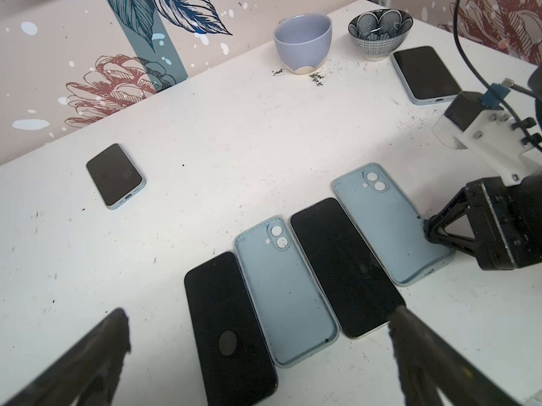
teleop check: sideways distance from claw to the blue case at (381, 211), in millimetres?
165 mm right

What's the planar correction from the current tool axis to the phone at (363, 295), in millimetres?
118 mm right; 152 mm down

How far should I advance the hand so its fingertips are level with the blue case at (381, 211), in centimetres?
21.9 cm

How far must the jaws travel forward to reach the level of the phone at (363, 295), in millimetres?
134 mm

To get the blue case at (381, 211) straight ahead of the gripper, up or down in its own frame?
down

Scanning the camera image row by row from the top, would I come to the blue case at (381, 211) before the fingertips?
yes

